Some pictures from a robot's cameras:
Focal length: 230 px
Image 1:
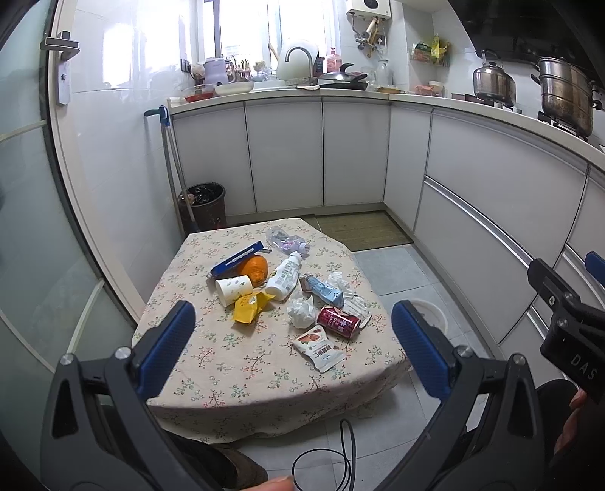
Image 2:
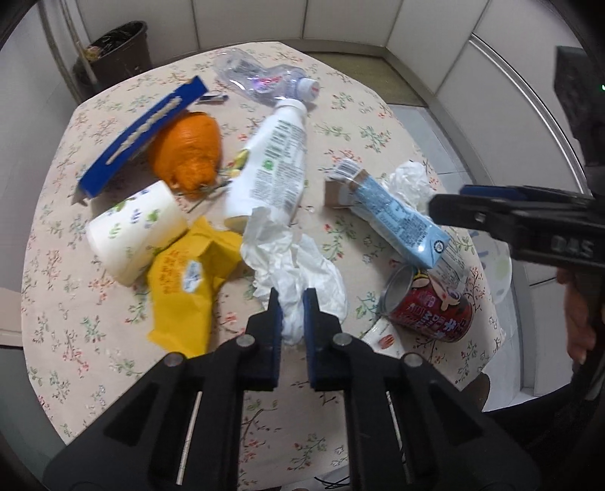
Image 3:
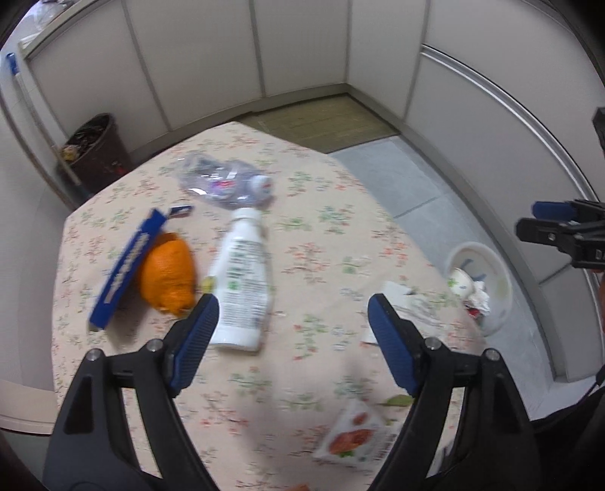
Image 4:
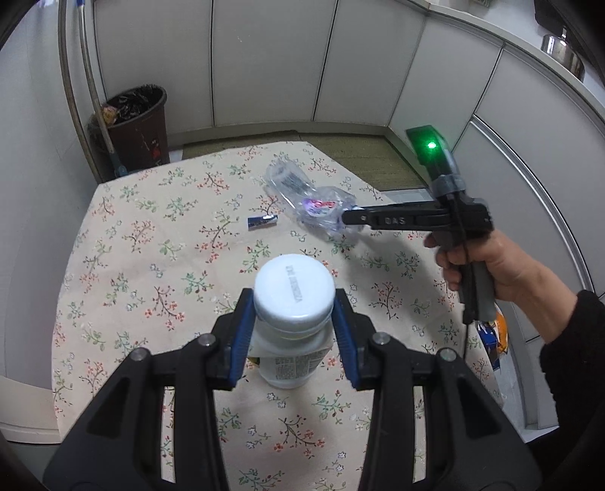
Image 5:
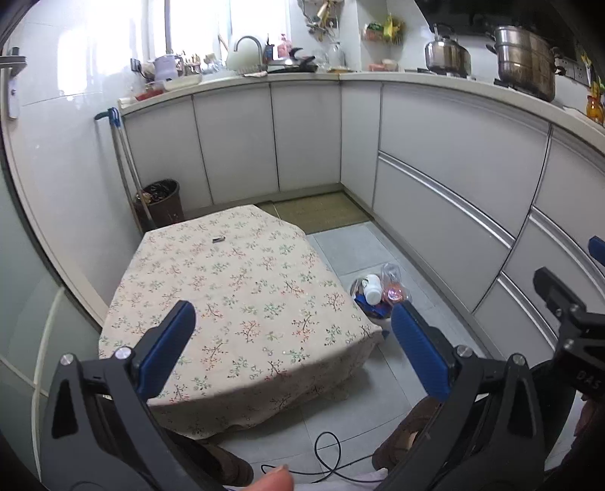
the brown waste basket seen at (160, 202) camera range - 93.1 centimetres.
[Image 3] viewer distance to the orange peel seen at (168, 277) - 22.7 centimetres.
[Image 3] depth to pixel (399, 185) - 65.6 centimetres.
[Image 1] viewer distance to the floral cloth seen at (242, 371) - 40.4 centimetres.
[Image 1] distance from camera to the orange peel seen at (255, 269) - 61.6 centimetres.
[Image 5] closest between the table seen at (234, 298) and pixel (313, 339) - Pixel (313, 339).
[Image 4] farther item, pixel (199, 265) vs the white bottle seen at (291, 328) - Pixel (199, 265).
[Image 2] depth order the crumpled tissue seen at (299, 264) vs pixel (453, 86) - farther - Pixel (453, 86).
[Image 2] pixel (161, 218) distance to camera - 16.2 centimetres.
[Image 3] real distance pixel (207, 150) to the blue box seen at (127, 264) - 26.5 centimetres.
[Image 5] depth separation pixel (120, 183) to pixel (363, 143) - 22.8 centimetres.
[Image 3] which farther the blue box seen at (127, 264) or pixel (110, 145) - Pixel (110, 145).
